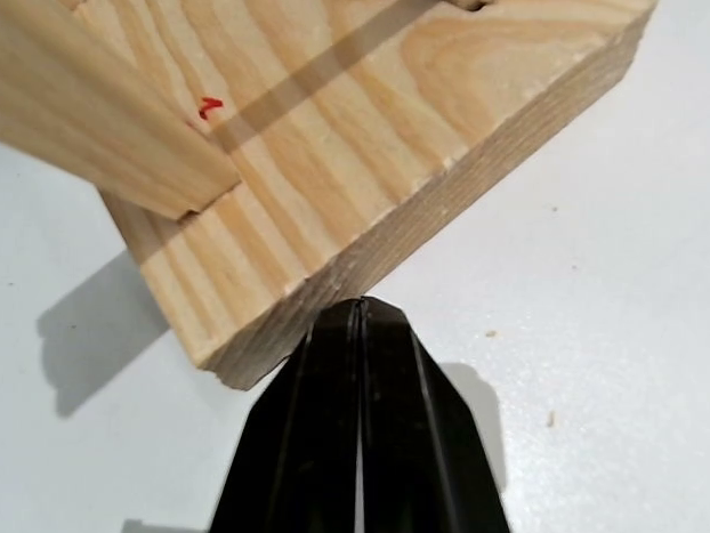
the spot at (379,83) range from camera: 0.092 m
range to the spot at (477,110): 0.083 m
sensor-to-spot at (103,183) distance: 0.068 m
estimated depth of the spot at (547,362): 0.080 m
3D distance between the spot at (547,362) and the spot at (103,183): 0.102 m
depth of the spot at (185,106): 0.105 m
